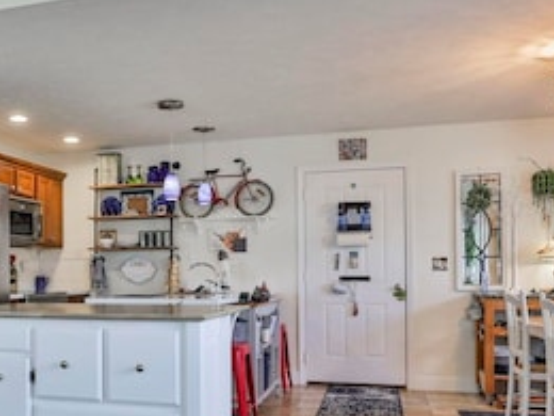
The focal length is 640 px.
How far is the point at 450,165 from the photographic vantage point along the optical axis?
613 centimetres

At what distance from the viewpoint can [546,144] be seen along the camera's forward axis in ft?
19.8

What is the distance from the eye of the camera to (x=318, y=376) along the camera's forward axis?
616 centimetres

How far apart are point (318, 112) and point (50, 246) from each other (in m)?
3.08

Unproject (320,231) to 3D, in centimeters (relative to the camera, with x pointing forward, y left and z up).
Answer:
(625, -38, -24)

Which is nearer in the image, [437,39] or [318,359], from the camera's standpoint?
[437,39]

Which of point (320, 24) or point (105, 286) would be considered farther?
point (105, 286)

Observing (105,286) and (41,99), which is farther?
(105,286)

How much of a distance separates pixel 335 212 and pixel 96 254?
2.47 metres

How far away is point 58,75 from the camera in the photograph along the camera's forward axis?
4.19 m

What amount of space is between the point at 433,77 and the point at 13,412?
3524 millimetres

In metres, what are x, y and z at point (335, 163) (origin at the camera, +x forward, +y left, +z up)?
(6.28, -0.51, 0.40)

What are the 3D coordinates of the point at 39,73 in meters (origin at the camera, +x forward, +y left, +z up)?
(4.13, 1.58, 0.89)

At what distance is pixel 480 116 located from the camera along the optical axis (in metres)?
5.88

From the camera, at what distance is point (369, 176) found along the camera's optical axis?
20.5ft

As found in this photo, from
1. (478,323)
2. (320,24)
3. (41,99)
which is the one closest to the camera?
(320,24)

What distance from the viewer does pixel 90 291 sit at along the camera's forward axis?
21.1 feet

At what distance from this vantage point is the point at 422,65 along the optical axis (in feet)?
14.4

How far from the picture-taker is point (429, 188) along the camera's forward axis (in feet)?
20.2

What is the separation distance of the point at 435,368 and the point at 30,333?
442cm

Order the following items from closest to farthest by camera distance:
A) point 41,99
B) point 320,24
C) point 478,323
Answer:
point 320,24 → point 41,99 → point 478,323

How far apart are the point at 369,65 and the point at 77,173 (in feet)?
11.8

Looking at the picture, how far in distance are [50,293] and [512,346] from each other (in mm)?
4314
